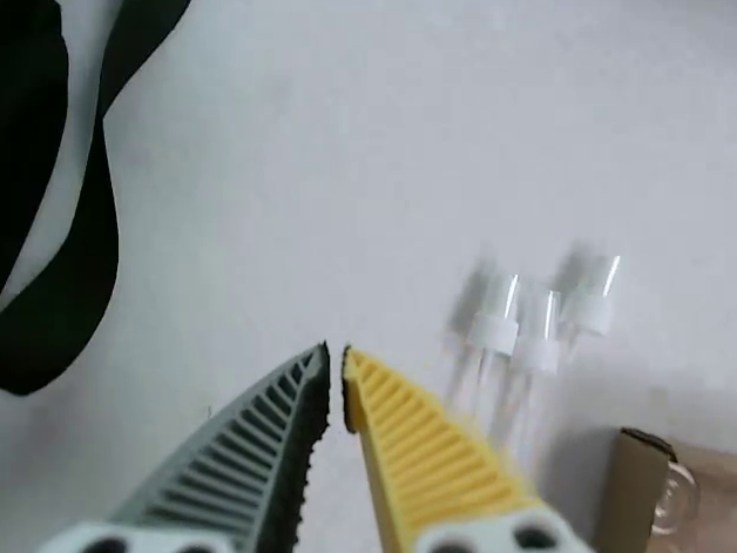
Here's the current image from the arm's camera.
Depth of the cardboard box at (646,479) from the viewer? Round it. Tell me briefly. The distance from the camera to the cardboard box at (646,479) is 0.24 m.
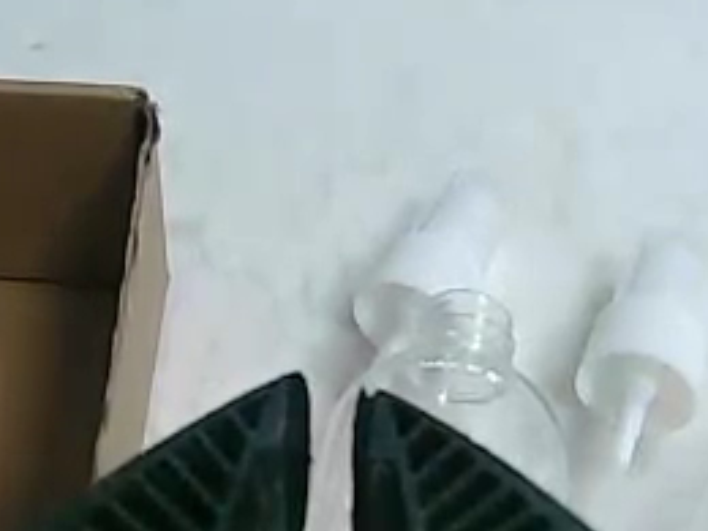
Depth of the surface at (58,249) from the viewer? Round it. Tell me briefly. The distance from the camera to the surface at (58,249) is 0.27 m.
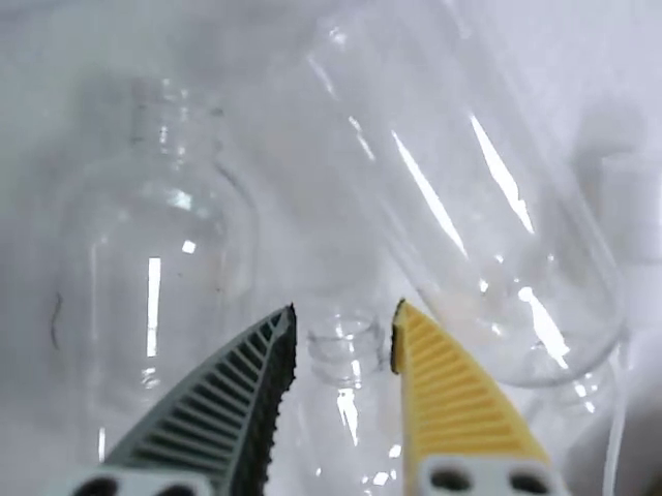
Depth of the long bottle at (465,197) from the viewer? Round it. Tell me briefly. The distance from the camera to the long bottle at (465,197) is 0.12 m.
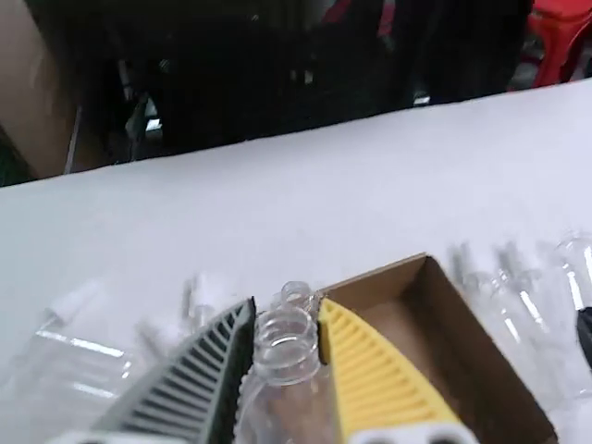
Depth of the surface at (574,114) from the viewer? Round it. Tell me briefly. The distance from the camera to the surface at (574,114) is 0.51 m.
